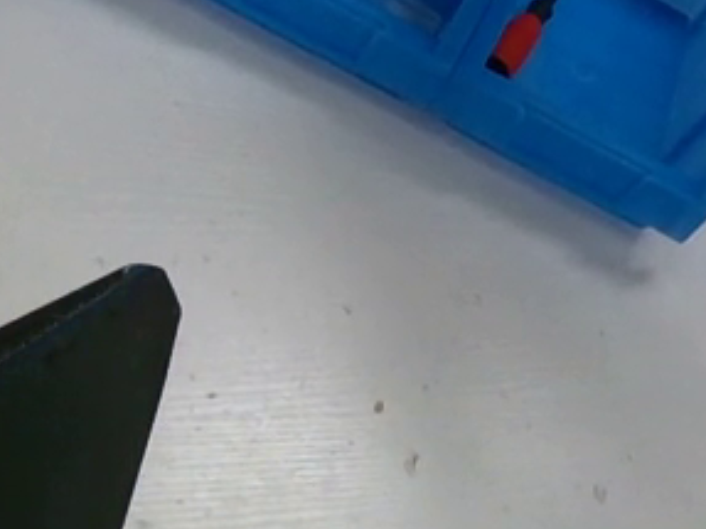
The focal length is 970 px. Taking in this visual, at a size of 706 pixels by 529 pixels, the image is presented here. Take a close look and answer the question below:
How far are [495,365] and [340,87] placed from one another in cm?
16.8

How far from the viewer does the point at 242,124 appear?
0.475 metres

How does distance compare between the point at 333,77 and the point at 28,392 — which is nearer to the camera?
the point at 28,392

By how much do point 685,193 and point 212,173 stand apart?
231 mm

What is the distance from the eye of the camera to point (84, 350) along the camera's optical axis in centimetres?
12.7

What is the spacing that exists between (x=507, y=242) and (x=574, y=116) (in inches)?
2.86

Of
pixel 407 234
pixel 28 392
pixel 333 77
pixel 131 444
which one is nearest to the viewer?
pixel 28 392

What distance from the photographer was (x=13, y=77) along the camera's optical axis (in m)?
0.450

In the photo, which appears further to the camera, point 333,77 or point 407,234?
point 333,77

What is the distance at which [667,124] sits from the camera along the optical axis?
1.854ft

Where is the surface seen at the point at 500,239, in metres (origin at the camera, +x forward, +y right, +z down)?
(0.488, 0.076, -0.013)

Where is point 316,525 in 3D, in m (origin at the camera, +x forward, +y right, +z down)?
(0.390, -0.013, 0.100)

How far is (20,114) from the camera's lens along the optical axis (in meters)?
0.441

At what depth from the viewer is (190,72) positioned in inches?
18.95

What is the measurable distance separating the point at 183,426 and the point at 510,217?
200mm

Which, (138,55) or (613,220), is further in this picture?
(613,220)

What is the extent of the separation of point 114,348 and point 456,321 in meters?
0.330

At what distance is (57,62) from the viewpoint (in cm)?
46.0

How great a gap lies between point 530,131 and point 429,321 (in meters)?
0.108

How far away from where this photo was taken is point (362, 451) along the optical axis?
0.410 meters

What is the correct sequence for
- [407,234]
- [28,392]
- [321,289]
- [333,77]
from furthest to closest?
[333,77], [407,234], [321,289], [28,392]

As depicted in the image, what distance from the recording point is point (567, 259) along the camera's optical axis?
0.496m

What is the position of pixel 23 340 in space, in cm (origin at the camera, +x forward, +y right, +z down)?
(11.5, -3.7, 0.8)
